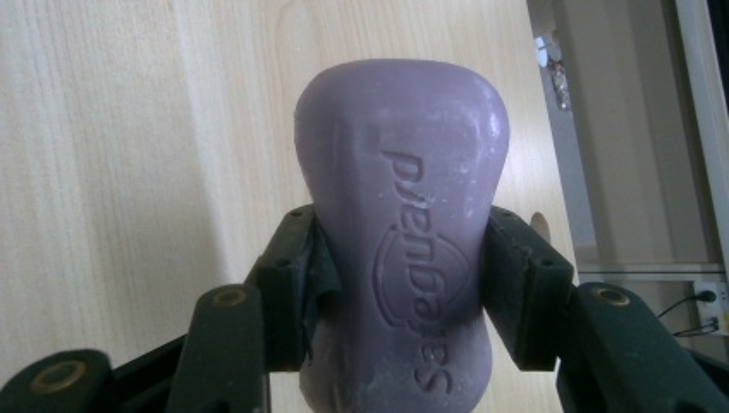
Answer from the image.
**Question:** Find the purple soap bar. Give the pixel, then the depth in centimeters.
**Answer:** (404,214), 6.9 centimetres

